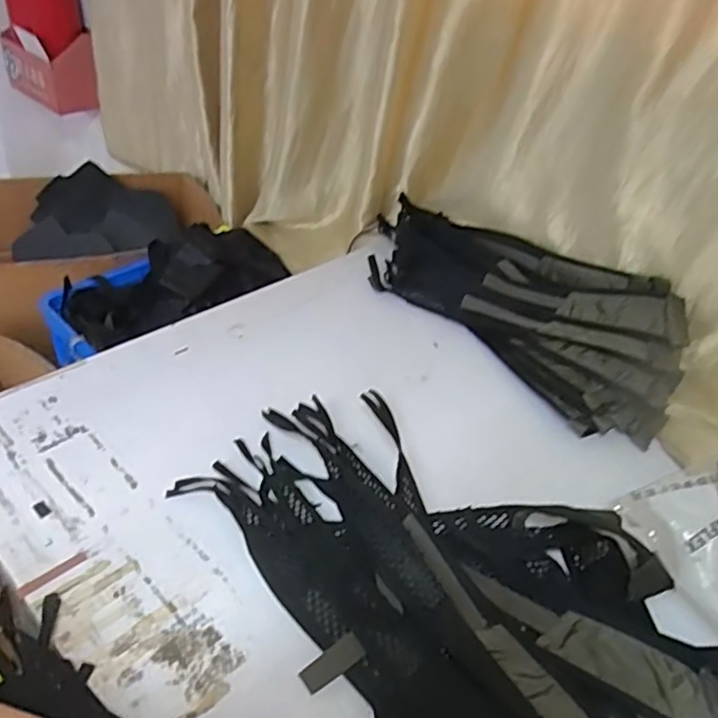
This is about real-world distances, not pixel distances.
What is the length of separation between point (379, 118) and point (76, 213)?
863 millimetres

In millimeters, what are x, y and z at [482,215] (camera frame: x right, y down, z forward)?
(210, -242, 1069)

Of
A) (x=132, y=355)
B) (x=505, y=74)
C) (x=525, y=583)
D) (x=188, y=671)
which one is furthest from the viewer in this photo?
(x=505, y=74)

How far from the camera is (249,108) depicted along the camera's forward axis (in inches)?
52.51

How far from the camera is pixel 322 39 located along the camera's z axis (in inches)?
45.56

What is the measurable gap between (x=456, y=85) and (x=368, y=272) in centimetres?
34.9

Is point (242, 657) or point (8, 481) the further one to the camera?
point (8, 481)

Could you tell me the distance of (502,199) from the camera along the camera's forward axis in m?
1.035

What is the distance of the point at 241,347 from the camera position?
2.796 feet

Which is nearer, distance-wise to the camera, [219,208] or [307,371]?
[307,371]

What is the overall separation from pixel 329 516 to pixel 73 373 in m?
0.380

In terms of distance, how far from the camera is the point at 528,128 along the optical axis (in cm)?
95.1

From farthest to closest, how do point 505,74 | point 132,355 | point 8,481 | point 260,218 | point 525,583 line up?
point 260,218, point 505,74, point 132,355, point 8,481, point 525,583

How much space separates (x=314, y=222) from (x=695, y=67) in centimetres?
74.7

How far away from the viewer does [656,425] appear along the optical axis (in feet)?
2.628

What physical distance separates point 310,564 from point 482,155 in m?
0.725

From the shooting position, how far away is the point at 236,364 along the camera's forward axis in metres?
0.819

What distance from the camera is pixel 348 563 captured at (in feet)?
1.917

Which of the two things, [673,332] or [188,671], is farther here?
[673,332]

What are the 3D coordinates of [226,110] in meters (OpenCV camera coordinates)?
(-0.285, -0.531, 1.352)

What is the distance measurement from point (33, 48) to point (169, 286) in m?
0.977

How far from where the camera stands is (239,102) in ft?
4.381

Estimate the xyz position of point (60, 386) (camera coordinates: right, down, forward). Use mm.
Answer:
(-364, 34, 750)
